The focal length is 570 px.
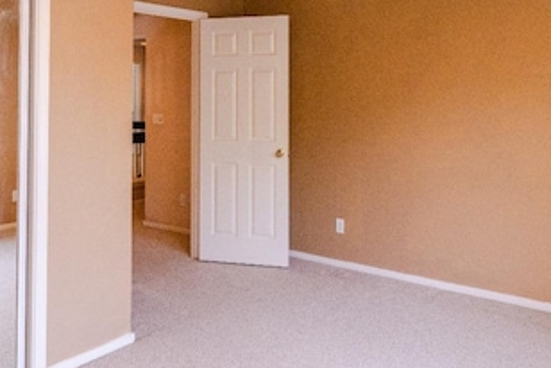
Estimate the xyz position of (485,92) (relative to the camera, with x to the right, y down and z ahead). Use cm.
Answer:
(155, -68, 408)

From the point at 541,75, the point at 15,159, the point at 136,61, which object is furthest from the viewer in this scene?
the point at 136,61

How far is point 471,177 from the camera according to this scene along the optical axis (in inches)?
166

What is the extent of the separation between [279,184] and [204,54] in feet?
4.51

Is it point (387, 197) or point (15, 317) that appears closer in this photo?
point (15, 317)

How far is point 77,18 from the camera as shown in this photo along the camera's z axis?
3088 millimetres

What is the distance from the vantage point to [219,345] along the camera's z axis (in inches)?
136

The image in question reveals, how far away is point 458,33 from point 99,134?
269 cm

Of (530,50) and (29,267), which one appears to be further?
(530,50)

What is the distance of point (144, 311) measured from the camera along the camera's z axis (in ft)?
13.2

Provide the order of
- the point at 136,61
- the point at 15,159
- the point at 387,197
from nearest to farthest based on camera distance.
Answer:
the point at 15,159 < the point at 387,197 < the point at 136,61

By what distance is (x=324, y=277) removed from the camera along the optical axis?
15.6 ft

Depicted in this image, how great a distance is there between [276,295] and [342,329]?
31.0 inches

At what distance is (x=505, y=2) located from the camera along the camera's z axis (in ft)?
12.8

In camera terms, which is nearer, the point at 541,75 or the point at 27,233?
the point at 27,233

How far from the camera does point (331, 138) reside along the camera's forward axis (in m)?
5.01

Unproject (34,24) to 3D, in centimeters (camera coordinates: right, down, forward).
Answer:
(-123, -83, 292)

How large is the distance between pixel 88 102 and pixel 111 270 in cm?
99

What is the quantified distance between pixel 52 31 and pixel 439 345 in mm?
2812

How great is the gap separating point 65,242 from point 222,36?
8.54 ft

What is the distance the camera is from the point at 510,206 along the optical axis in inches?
159

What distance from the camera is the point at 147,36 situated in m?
6.86

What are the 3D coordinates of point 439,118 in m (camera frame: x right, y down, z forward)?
(1.28, -0.51, 4.35)
